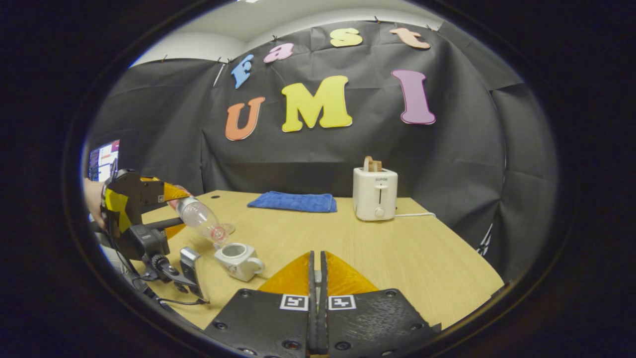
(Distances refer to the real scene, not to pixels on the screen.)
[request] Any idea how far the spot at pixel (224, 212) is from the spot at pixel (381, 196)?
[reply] About 0.58 m
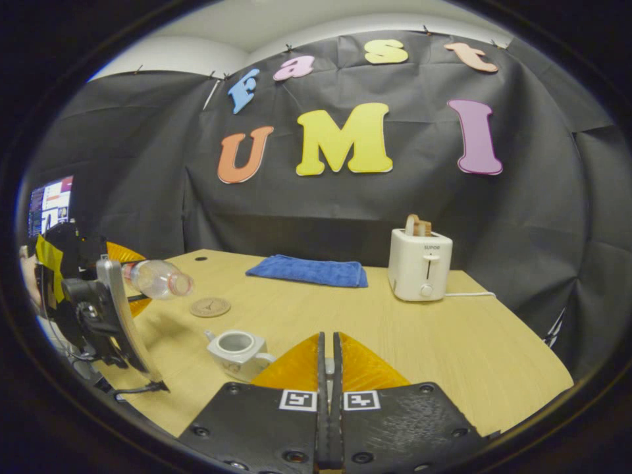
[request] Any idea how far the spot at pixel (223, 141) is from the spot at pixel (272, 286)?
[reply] About 0.93 m
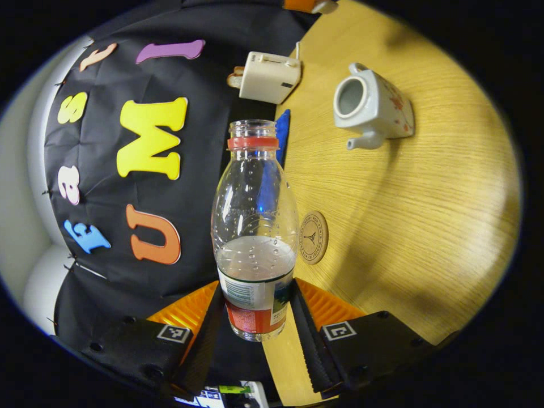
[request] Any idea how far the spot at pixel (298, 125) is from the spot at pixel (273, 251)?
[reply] About 0.39 m
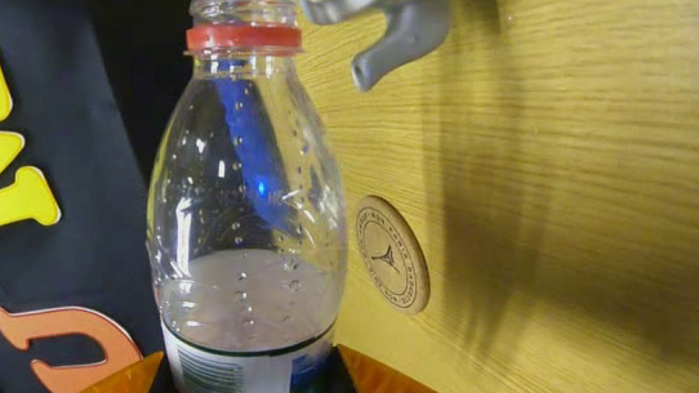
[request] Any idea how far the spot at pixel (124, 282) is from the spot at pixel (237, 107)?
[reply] About 0.64 m
